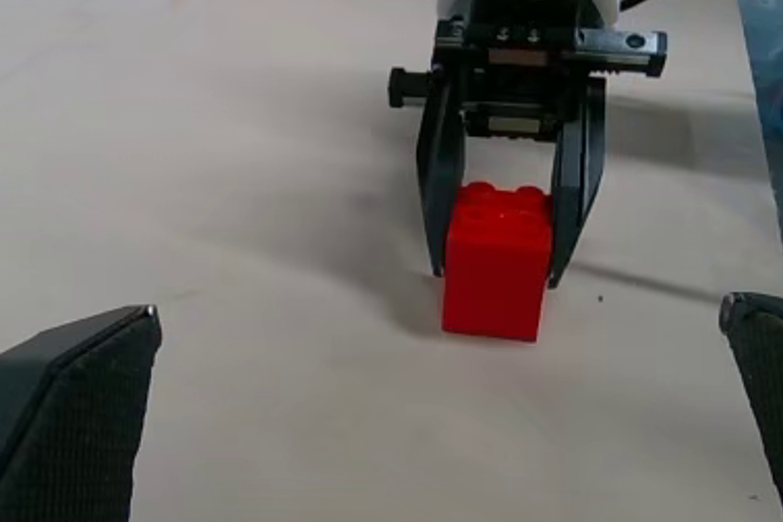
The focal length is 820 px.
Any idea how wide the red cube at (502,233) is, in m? 0.031
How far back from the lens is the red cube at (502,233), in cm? 24.1
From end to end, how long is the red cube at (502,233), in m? 0.046
